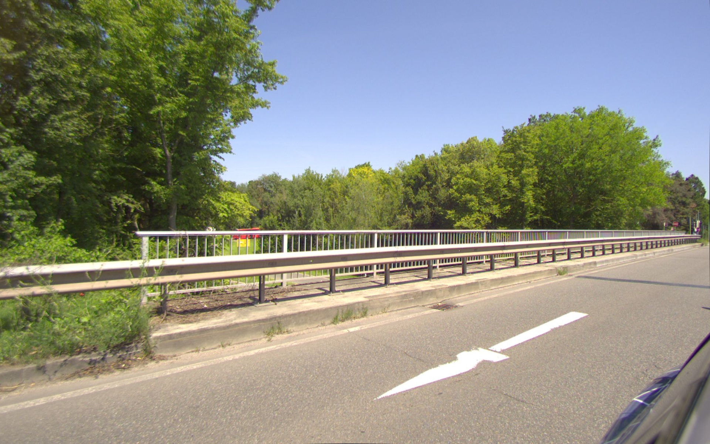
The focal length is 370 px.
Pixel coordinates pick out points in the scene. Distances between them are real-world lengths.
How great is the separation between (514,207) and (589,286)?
108ft

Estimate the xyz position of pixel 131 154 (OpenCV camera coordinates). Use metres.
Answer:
(-7.55, -2.10, 12.68)

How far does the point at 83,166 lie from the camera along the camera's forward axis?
10.7 metres

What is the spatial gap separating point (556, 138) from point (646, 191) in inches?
389

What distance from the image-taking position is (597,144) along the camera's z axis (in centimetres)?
3594

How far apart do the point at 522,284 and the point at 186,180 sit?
11.4m

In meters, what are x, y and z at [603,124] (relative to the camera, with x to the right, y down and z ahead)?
(26.26, -9.25, 38.07)

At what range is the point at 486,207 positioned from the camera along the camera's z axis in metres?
37.5

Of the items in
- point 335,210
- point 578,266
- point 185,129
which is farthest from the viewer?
point 335,210

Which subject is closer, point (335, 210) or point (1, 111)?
point (1, 111)

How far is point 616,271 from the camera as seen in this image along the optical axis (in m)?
11.3

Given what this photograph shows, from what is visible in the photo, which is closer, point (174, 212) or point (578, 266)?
point (578, 266)

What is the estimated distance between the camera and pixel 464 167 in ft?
127

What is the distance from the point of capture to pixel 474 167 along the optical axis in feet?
124

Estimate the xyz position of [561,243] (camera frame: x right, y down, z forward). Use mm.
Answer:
(6797, 794, 11807)

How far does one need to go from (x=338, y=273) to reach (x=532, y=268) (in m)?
5.91

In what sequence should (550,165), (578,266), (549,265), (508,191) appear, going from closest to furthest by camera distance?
(549,265), (578,266), (508,191), (550,165)

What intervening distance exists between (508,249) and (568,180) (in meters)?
37.2

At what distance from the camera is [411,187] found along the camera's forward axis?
48169 millimetres

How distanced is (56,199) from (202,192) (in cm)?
853

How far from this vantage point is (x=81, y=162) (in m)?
11.2

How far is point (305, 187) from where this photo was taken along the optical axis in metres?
76.4

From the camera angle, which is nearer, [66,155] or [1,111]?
[1,111]
